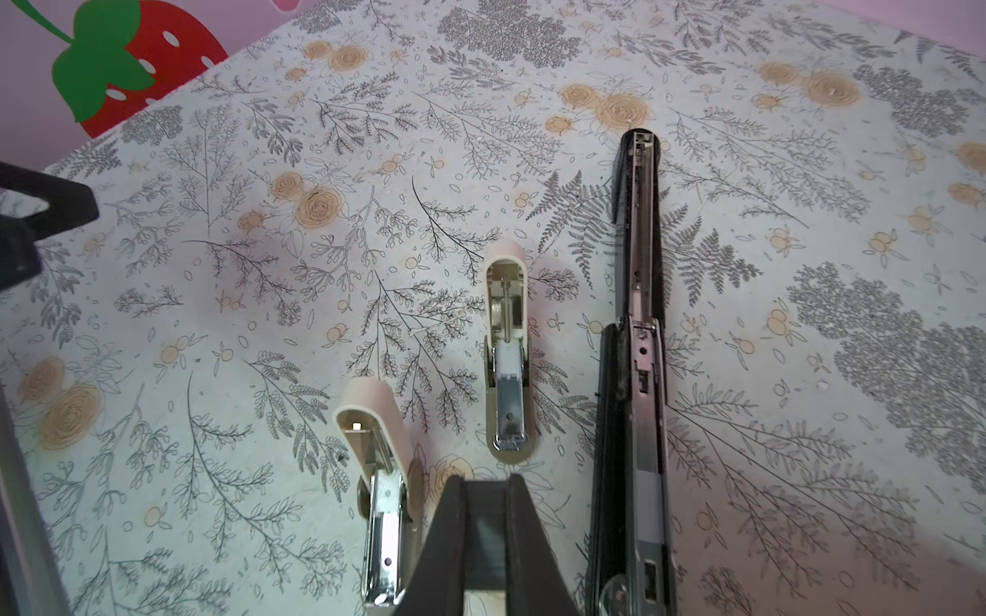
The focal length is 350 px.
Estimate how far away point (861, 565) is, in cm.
16.3
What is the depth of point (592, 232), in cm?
25.0
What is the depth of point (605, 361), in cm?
20.5
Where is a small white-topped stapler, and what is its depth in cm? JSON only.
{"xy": [505, 266], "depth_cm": 16.6}
